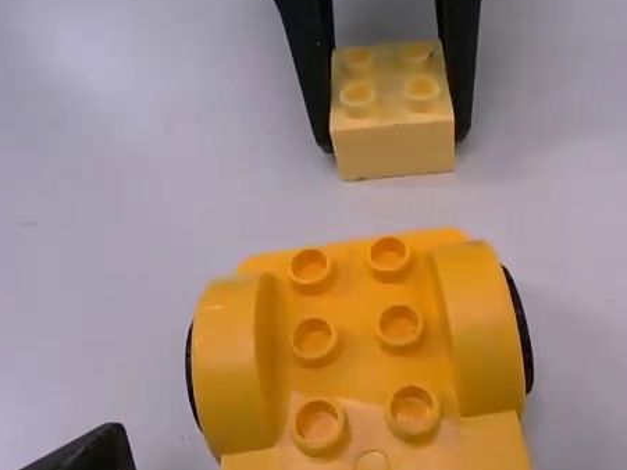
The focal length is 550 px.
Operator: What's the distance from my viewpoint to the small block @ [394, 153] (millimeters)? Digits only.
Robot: 148
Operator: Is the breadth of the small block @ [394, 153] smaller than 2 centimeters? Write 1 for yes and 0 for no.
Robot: 0
